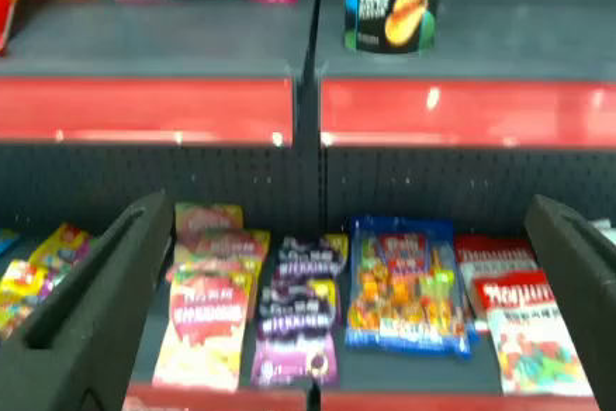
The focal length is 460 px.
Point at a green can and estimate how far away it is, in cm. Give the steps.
Location: (391, 9)
Endpoints: (345, 11), (435, 11)
Span in pixels = 435 - 345 = 90 px
Real span ≈ 5.9 cm
Distance from the camera = focal length · real span / span in pixels = 460 · 5.9 / 90 = 30.2 cm
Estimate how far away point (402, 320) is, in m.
0.60
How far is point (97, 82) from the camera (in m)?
0.29
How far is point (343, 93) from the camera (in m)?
0.28
